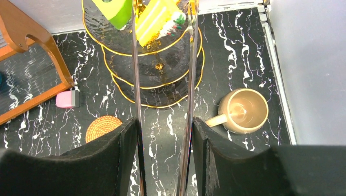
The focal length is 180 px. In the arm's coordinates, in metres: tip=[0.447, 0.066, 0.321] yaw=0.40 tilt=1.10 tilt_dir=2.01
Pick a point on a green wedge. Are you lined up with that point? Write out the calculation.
Green wedge: pixel (116, 10)
Spot straight below the gripper: (177, 134)
Gap right in the picture ~ -0.064 m
Gap up in the picture ~ 0.139 m
Picture right, in the arm's axes = (cos(yaw), sin(yaw)) = (cos(0.40), sin(0.40)) = (0.921, 0.389)
Picture up, in the arm's axes = (-sin(yaw), cos(yaw)) = (-0.389, 0.921)
Move = gap right * picture right + gap up * picture up = -0.064 * (0.921, 0.389) + 0.139 * (-0.389, 0.921) = (-0.113, 0.103) m
Target = tip + move = (0.447, 0.066) + (-0.113, 0.103) = (0.334, 0.169) m
Length of the move = sqrt((-0.113)**2 + 0.103**2) = 0.153 m
Lined up (within 0.02 m)? 0.153 >= 0.02, so no
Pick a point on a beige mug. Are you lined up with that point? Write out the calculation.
Beige mug: pixel (243, 110)
Spot straight below the gripper: (177, 134)
Gap right in the picture ~ 0.164 m
Gap up in the picture ~ 0.053 m
Picture right, in the arm's axes = (cos(yaw), sin(yaw)) = (cos(0.40), sin(0.40)) = (0.921, 0.389)
Picture up, in the arm's axes = (-sin(yaw), cos(yaw)) = (-0.389, 0.921)
Move = gap right * picture right + gap up * picture up = 0.164 * (0.921, 0.389) + 0.053 * (-0.389, 0.921) = (0.130, 0.113) m
Target = tip + move = (0.447, 0.066) + (0.130, 0.113) = (0.577, 0.179) m
Length of the move = sqrt(0.130**2 + 0.113**2) = 0.172 m
Lined up (within 0.02 m)? 0.172 >= 0.02, so no
